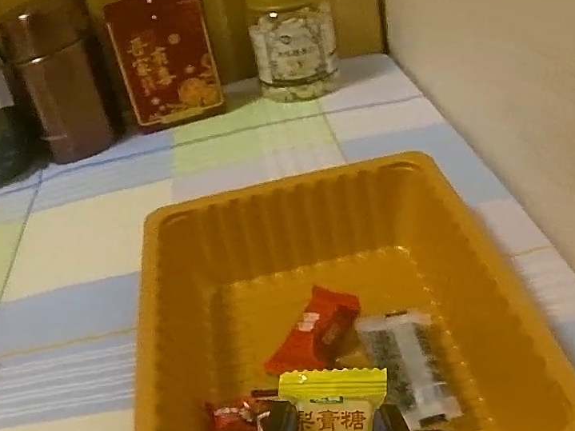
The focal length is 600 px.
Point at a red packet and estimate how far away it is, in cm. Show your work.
Location: (311, 344)
Edges: (296, 324), (338, 351)
Size in the image = sqrt((338 - 296)^2 + (351 - 324)^2) = 50 px
Actual size ≈ 3.1 cm
Depth = focal length * actual size / size in the image = 600 * 3.1 / 50 = 37.2 cm
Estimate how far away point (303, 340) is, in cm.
36.2
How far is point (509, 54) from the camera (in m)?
0.440
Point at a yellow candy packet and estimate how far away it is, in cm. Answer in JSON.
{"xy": [337, 401], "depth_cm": 13.8}
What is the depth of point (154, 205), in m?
0.561
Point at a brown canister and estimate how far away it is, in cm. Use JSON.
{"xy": [49, 41], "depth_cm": 57.7}
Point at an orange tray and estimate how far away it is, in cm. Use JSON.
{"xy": [231, 265], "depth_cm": 44.4}
